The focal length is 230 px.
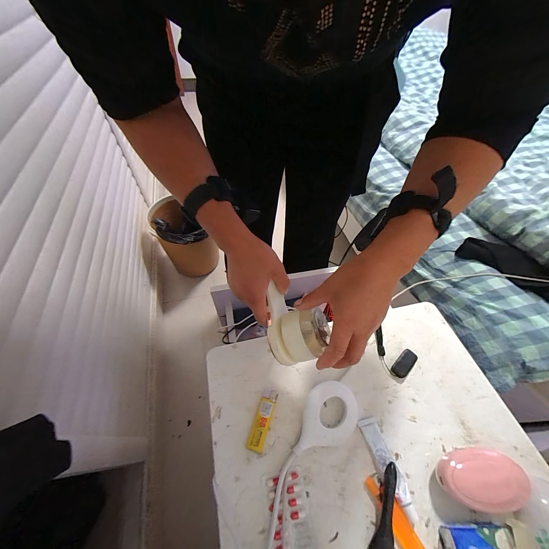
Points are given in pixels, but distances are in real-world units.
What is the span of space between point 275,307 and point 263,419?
0.564 ft

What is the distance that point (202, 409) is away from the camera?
30.50 inches

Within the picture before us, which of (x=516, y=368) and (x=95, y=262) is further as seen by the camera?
(x=95, y=262)

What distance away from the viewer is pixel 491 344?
1.520 feet

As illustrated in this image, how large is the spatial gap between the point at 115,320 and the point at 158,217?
1.463 ft

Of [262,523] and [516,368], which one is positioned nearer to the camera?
[262,523]

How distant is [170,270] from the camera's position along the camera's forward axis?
1.095 metres

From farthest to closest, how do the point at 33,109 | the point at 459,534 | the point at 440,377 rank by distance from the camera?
the point at 33,109 → the point at 440,377 → the point at 459,534

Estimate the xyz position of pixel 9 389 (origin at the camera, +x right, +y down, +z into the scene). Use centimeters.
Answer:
(-34.0, 14.7, 29.9)

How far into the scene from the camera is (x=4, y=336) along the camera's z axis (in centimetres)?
30.6

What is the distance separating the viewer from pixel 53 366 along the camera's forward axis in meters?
0.376

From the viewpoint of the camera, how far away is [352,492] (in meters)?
0.313

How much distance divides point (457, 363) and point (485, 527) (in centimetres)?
21.6

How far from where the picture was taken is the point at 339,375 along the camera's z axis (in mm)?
394

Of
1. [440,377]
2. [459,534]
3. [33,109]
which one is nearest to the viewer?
[459,534]

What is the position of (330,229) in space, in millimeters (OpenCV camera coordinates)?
(145, -117, 604)

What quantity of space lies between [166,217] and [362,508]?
97.2 cm

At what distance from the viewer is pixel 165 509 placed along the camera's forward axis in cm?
59.4

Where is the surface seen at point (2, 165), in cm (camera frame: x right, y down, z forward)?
(-41.0, -16.4, 35.1)

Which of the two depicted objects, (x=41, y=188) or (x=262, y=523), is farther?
(x=41, y=188)

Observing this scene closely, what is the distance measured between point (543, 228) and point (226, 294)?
28.73 inches

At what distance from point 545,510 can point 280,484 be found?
34.3cm

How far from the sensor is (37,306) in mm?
366
